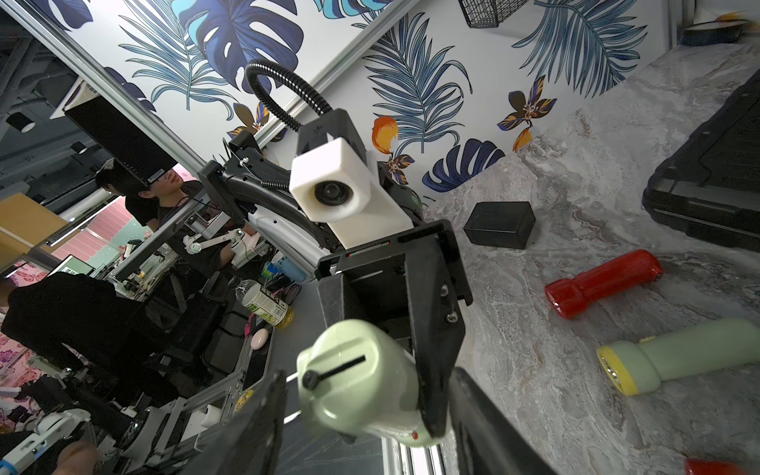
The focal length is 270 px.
For alignment with the red flashlight at (631,269), the direction of travel is right.
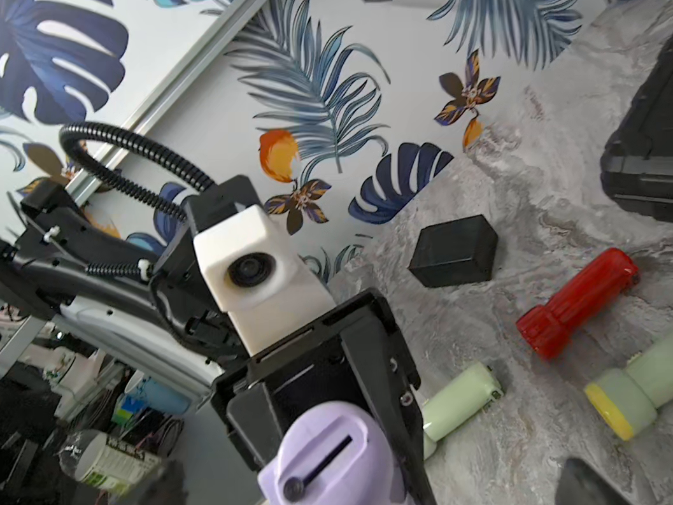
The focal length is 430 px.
For alignment with the lilac flashlight at (333,479), the direction of travel is left.
